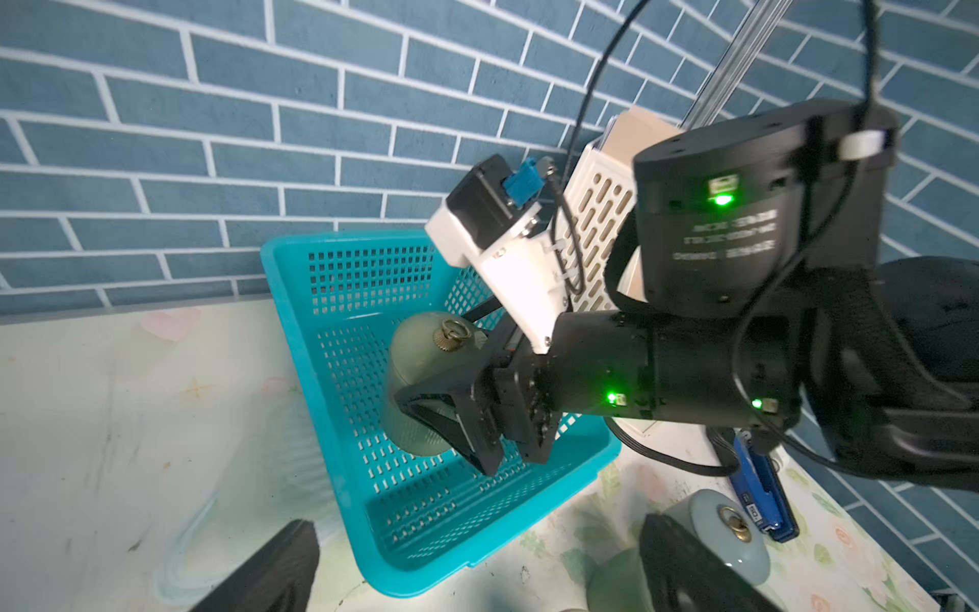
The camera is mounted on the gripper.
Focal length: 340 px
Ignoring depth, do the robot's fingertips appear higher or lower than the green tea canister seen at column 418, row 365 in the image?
lower
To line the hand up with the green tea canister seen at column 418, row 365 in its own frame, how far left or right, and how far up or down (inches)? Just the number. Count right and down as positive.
-1.6, 1.5
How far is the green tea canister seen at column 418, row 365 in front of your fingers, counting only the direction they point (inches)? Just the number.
5.2
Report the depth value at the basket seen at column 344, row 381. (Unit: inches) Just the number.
15.9
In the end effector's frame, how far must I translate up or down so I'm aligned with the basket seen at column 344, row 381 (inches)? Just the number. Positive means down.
5.8
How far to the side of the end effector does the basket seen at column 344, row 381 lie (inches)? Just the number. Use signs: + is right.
-6.2
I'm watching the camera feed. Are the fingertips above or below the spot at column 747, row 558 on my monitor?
above
